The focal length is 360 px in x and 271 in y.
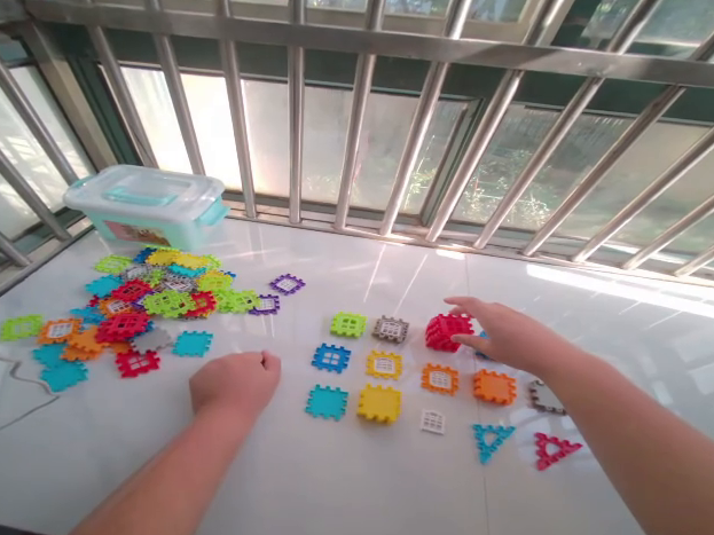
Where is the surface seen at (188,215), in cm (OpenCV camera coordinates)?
(-29.5, -11.8, 60.1)

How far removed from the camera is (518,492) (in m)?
0.419

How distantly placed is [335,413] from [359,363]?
9.9 centimetres

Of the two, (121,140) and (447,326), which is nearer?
(447,326)

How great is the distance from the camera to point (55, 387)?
17.05 inches

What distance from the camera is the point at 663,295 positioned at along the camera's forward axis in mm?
804

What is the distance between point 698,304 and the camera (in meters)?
0.796

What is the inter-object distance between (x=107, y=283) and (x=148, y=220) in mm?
161

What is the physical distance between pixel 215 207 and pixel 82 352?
0.375m

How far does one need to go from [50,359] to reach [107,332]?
0.086 metres

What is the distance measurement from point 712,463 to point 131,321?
2.137 feet

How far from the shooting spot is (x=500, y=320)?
0.443 meters

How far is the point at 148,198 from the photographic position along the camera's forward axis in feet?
1.981

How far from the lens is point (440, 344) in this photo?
555mm

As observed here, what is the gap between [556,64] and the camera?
18.57 inches

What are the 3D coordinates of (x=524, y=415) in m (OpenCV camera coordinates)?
(0.225, 0.266, 0.494)

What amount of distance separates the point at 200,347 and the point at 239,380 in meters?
0.123

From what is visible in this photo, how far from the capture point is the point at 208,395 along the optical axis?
0.409 metres

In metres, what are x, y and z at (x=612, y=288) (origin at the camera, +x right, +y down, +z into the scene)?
(0.544, 0.062, 0.807)
